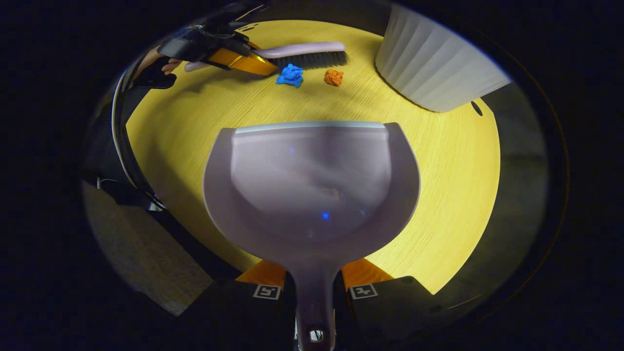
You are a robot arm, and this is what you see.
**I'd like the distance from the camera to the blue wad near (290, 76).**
~19.0 cm

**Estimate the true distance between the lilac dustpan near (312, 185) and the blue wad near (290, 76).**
~19.2 cm

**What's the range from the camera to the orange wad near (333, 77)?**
~18.7 cm

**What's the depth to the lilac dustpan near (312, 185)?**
~16.8 cm

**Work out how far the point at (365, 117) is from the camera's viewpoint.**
~19.7 cm

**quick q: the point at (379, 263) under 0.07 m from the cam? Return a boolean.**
false

